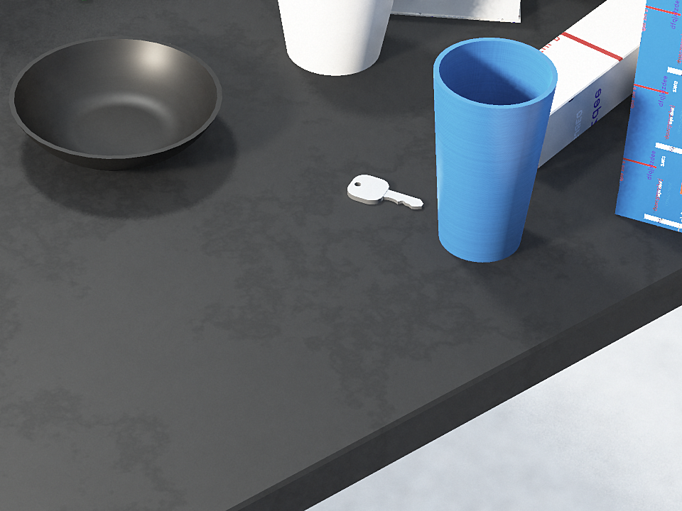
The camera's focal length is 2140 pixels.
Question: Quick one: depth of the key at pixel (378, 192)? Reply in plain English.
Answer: The camera depth at the key at pixel (378, 192) is 4.1 feet.

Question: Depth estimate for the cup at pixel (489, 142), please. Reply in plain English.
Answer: From the viewpoint of this photo, the cup at pixel (489, 142) is 3.7 feet away.

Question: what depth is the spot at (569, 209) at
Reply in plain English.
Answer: From the lens, the spot at (569, 209) is about 4.1 feet away.

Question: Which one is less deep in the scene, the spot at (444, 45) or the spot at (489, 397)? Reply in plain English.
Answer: Comparing how far the spot at (444, 45) and the spot at (489, 397) are from the camera, the nearer is the spot at (489, 397).

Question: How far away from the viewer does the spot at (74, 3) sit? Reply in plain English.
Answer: The camera depth at the spot at (74, 3) is 4.6 feet.

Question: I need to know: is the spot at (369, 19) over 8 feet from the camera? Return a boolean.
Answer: false

